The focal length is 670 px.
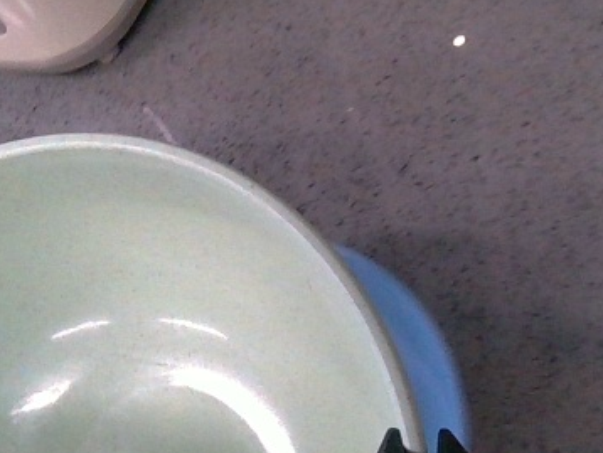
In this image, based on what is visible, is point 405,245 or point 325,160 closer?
point 405,245

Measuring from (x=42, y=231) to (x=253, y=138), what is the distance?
166 mm

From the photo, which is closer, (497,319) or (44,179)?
(44,179)

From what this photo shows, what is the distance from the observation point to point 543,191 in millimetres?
245

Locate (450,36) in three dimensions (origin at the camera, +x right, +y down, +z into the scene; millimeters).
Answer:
(64, -81, 294)

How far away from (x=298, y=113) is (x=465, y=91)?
2.84 inches

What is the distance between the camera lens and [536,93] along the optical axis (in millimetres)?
266

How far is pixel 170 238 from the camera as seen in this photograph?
0.144 metres

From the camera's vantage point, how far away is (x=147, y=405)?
0.160 meters

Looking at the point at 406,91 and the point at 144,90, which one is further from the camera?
the point at 144,90

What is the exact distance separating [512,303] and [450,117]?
0.085 meters

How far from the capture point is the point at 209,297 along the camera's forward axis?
15.1 cm

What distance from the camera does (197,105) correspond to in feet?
1.059

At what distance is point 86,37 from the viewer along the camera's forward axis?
0.335 m

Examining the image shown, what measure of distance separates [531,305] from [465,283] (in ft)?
0.080

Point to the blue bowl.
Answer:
(420, 349)

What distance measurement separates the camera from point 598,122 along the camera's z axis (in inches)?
9.90

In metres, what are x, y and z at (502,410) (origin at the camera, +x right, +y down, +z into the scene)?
(0.066, 0.060, 0.213)
